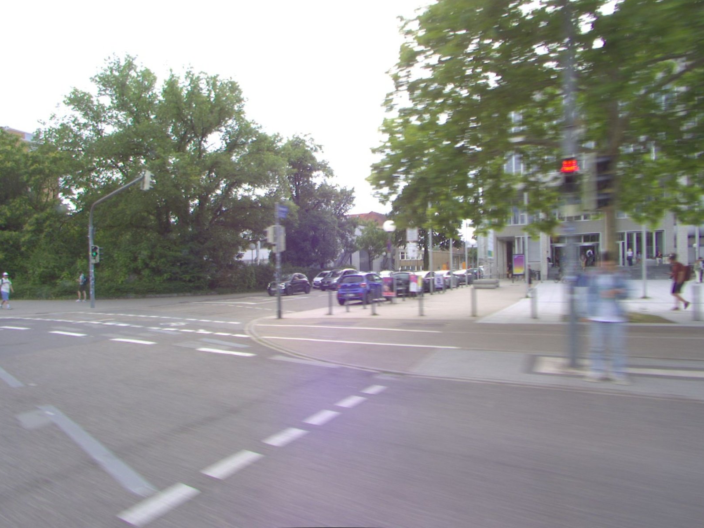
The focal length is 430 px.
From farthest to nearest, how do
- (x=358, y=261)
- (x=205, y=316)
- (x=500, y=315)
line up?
(x=358, y=261) > (x=205, y=316) > (x=500, y=315)

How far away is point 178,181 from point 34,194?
1609 cm

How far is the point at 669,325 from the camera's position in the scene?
10697 mm

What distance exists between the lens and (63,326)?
41.6 ft

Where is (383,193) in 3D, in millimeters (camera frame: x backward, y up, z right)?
(-13981, 2163, 986)

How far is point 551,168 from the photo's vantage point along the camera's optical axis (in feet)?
41.7

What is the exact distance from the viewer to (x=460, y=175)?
36.9ft

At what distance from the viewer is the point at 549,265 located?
45.8 meters

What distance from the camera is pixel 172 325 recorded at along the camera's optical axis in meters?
13.4

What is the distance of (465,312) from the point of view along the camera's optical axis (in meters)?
16.4

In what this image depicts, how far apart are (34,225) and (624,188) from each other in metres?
34.3

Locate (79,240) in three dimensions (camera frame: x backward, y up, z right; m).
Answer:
(-32.14, 1.76, -20.93)

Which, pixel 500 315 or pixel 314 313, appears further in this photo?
pixel 314 313

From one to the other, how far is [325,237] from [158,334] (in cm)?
4014

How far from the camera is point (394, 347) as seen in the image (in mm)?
9327

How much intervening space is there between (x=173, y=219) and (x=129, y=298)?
23.2 ft

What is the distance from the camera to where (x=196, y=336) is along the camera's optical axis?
11.2 m

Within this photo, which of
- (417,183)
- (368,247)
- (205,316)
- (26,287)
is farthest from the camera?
(368,247)

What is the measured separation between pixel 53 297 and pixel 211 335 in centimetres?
2108

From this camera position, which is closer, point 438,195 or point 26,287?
point 438,195

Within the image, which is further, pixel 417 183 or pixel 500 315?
pixel 500 315

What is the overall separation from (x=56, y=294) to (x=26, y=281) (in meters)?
3.04

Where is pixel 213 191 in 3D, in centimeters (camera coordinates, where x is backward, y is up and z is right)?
(-2706, 441, -880)
